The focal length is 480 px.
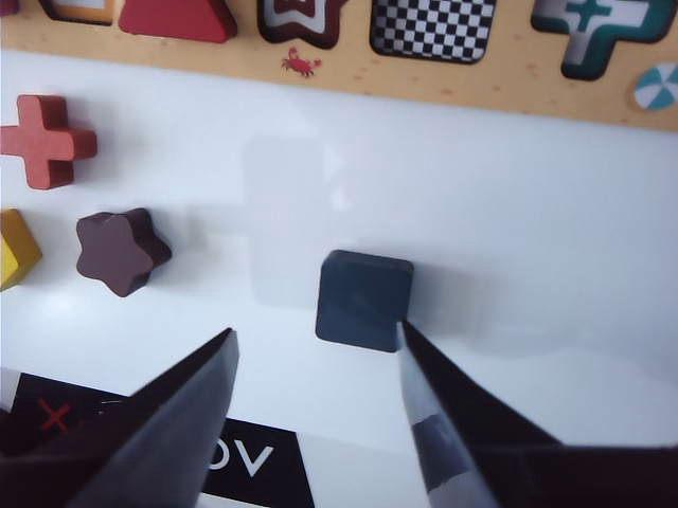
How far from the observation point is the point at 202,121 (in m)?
0.167

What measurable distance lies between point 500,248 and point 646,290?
0.162 ft

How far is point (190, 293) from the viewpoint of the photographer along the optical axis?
0.190 m

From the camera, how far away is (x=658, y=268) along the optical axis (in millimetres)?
157

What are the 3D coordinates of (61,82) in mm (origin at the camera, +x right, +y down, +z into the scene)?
(-100, -60, 171)

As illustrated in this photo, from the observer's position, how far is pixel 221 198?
0.574 feet

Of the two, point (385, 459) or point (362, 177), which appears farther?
point (385, 459)

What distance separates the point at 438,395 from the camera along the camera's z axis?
0.305 feet

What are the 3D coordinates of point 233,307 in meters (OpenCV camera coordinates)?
(-0.044, 0.022, 0.189)

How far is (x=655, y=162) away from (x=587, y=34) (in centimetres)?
4.6

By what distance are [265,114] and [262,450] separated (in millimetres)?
181

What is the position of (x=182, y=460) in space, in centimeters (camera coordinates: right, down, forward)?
(-3.2, 4.1, 9.5)

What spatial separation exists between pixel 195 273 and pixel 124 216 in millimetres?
33

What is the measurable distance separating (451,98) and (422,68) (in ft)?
0.043

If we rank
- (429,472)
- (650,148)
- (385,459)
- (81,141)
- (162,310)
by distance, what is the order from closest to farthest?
(429,472)
(650,148)
(81,141)
(162,310)
(385,459)

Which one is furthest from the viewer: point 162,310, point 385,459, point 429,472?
point 385,459

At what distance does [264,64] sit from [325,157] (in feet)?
0.114

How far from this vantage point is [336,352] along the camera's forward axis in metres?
0.188

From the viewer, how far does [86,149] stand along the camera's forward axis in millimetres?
173

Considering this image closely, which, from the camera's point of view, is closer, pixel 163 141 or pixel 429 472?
pixel 429 472

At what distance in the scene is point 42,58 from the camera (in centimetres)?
16.9

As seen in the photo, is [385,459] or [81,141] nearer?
[81,141]

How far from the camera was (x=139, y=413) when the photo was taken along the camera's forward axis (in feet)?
0.284
